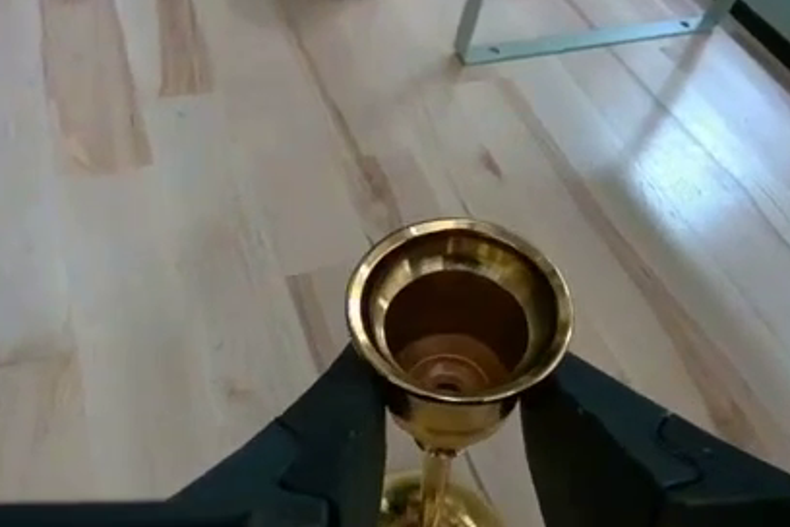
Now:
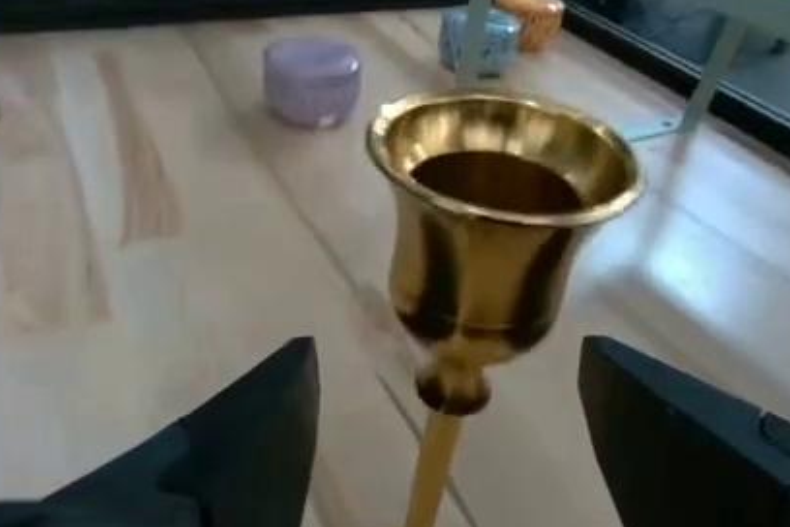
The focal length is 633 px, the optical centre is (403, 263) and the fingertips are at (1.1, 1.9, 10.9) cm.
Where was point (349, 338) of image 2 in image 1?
[349, 203]
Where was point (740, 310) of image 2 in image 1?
[695, 218]
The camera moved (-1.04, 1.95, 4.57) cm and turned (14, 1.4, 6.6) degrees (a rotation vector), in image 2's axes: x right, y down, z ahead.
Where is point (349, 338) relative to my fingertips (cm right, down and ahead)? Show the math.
In image 1: (349, 203)
Lens distortion: small
With the camera's turn undone = (349, 203) rotated by (-14, -1.4, -6.6) degrees = (335, 366)
Parallax in y = 366 - 338 = 28 px
Pixels from centre = 366 - 263 = 103 px
Depth = (focal length * move down - pixels from centre * move ahead) / parallax = (633 * 1.95 - 103 * 4.57) / 28 = (1234.35 - 470.71) / 28 = 763.64 / 28 = 27.3 cm
Right of the camera = (x - centre x) * depth / focal length = (349 - 403) * 27.3 / 633 = -2.3 cm
Down from the camera = (y - centre y) * depth / focal length = (338 - 263) * 27.3 / 633 = 3.2 cm
Offset = (right, down, depth) - fingertips = (-2.3, 3.2, 27.3) - (1.1, 1.9, 10.9) = (-3.4, 1.3, 16.4) cm
Between the fingers? no
